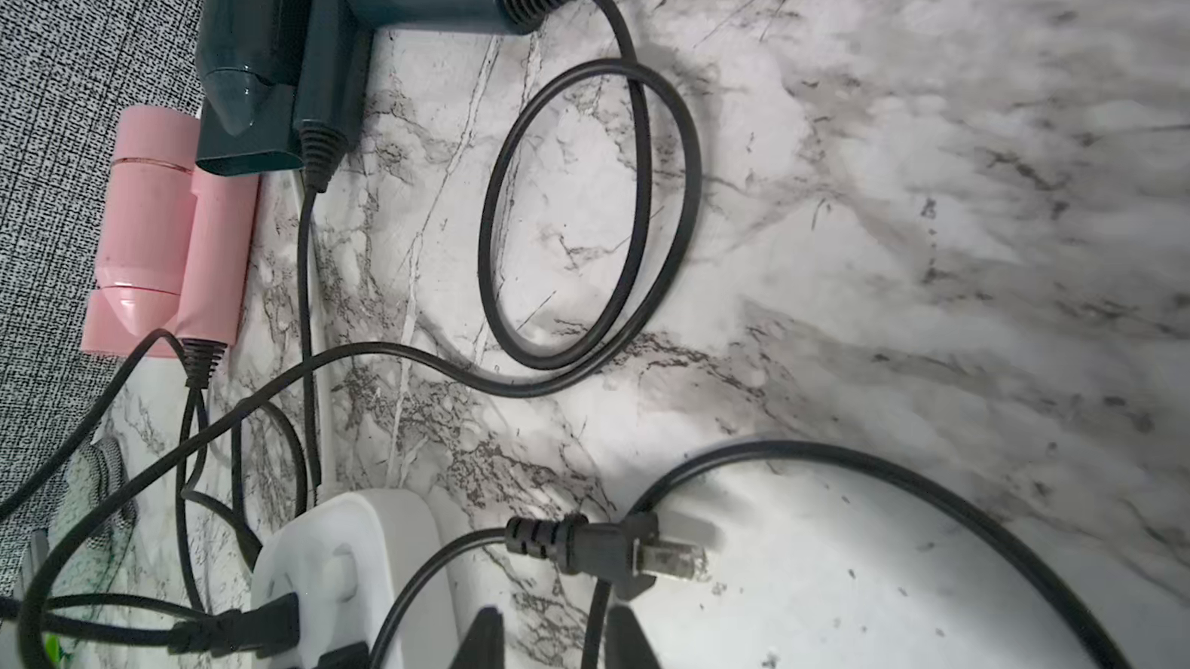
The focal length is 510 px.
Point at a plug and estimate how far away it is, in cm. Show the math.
Pixel: (621, 553)
Endpoints: (541, 558), (705, 554)
Span in the image = √((705 − 541)² + (558 − 554)²) = 164 px
Actual span ≈ 4.8 cm
Distance from the camera = focal length × actual span ÷ span in the image = 510 × 4.8 ÷ 164 = 14.9 cm
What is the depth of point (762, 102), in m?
0.158
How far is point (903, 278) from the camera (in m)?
0.130
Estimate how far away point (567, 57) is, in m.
0.206
